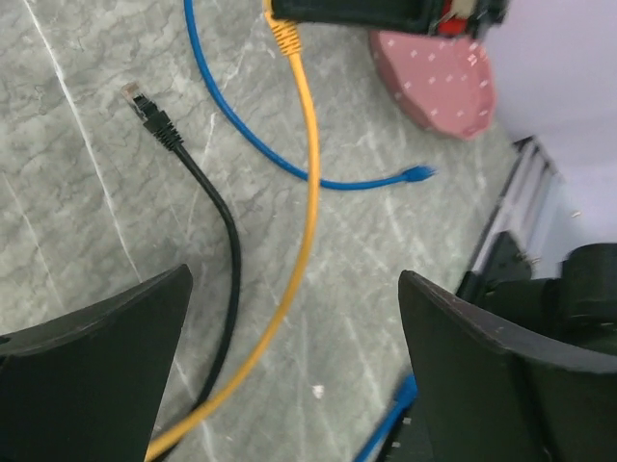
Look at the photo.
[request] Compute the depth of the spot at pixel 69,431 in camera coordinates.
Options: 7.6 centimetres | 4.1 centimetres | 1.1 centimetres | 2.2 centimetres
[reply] 7.6 centimetres
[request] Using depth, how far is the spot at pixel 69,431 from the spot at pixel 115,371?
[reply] 1.8 centimetres
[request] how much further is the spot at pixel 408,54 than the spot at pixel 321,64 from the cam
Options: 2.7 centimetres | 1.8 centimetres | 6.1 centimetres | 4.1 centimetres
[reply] 6.1 centimetres
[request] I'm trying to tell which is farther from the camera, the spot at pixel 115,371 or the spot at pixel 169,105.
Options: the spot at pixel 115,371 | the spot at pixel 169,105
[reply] the spot at pixel 169,105
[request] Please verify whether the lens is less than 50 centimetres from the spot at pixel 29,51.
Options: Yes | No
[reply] Yes
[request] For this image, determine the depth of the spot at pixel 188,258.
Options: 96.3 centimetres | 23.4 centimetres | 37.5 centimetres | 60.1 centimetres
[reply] 23.4 centimetres
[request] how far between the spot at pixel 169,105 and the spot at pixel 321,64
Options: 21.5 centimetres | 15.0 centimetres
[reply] 15.0 centimetres
